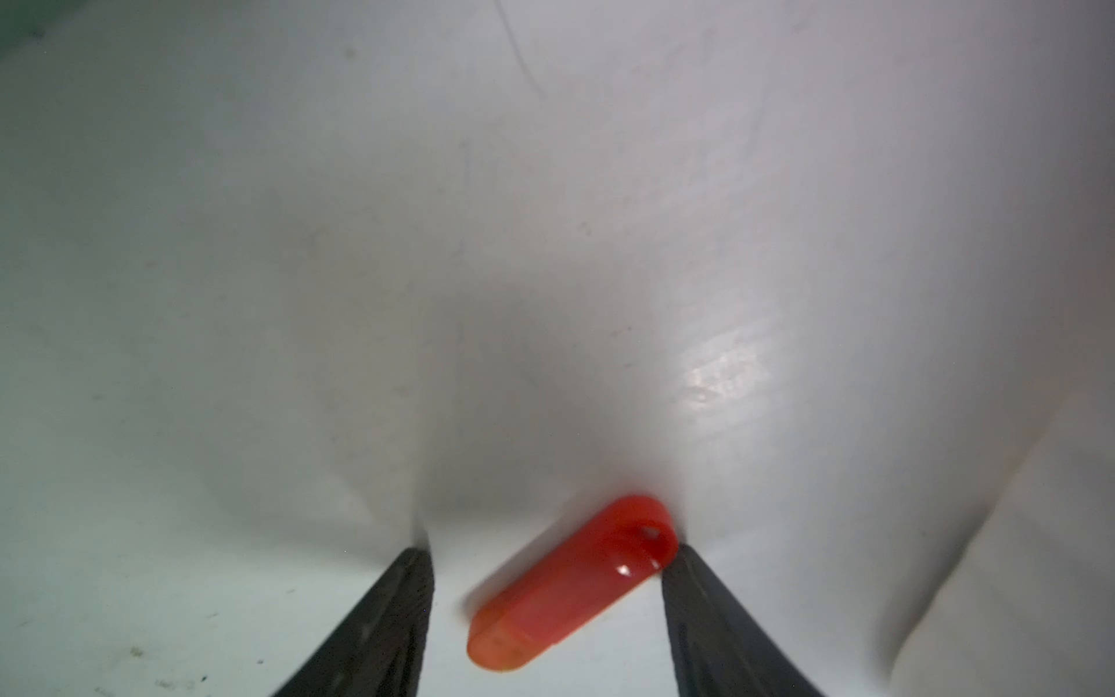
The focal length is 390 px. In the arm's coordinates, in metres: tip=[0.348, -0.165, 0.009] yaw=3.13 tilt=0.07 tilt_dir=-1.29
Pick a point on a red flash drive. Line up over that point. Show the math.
Red flash drive: at (574, 588)
Where the gripper would land: (554, 565)
Gap right in the picture ≈ 0.005 m
Gap up in the picture ≈ 0.000 m
Picture right, in the arm's axes = (cos(yaw), sin(yaw)) = (cos(3.13), sin(3.13)) = (-1.000, 0.012)
Picture up, in the arm's axes = (-sin(yaw), cos(yaw)) = (-0.012, -1.000)
Move = gap right * picture right + gap up * picture up = 0.005 * (-1.000, 0.012) + 0.000 * (-0.012, -1.000) = (-0.005, 0.000) m
Target = tip + move = (0.348, -0.165) + (-0.005, 0.000) = (0.343, -0.165) m
Length of the move = sqrt((-0.005)^2 + 0.000^2) = 0.005 m
Already lined up (within 0.02 m)? 0.005 < 0.02, so yes
